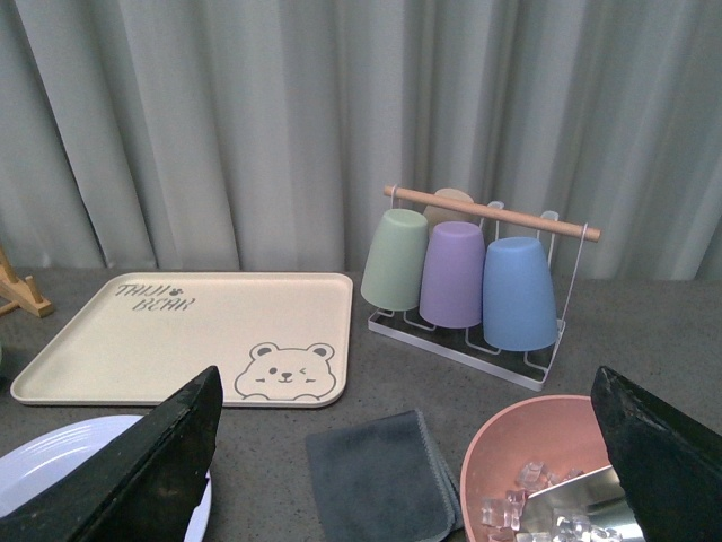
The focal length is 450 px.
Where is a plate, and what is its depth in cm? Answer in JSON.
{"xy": [41, 462], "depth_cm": 40.3}
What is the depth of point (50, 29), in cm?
55.1
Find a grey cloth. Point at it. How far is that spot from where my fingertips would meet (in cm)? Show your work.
Where the fingertips would meet: at (397, 377), depth: about 10.0 cm
Grey cloth: at (385, 484), depth: about 39.5 cm
Forward = object depth - fingertip depth = 39.5 - 10.0 = 29.5 cm
Right of the fingertips: about 1.3 cm
Down from the fingertips: about 16.2 cm
Total distance = sqrt(forward^2 + right^2 + down^2) = sqrt(29.5^2 + 1.3^2 + 16.2^2) = 33.7 cm
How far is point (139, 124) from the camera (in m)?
0.640
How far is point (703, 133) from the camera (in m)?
0.619
